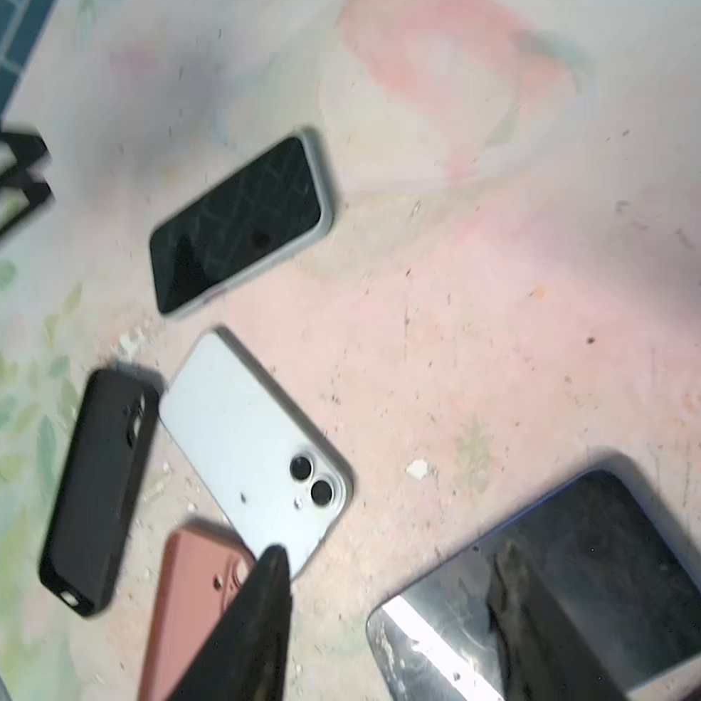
The phone near (265, 213) lies ahead of the gripper tips, along the gripper axis, by 24.5cm.
The approach depth from the fingertips to the black case near (117, 414) is about 21.7cm.
Relative to the end effector, the phone near (265, 213) falls on the left.
